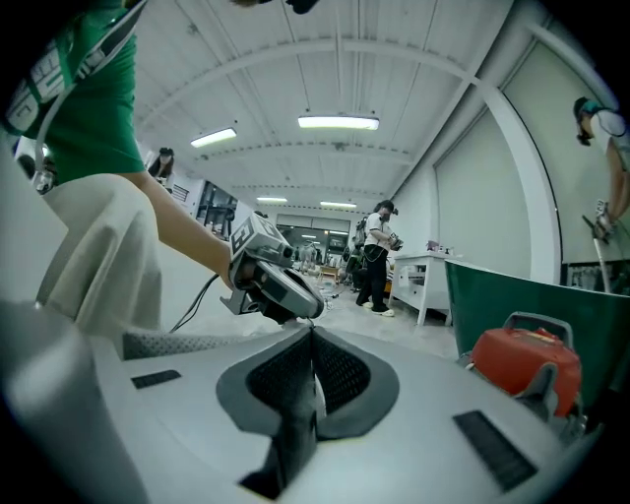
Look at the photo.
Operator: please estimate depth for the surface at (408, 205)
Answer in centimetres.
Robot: 290.3 centimetres
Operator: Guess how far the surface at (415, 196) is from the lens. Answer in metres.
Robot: 2.547 metres
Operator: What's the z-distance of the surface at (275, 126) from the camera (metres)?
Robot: 2.208 metres
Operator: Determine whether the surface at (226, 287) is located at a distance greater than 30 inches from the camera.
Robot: yes
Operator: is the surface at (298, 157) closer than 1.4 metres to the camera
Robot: no
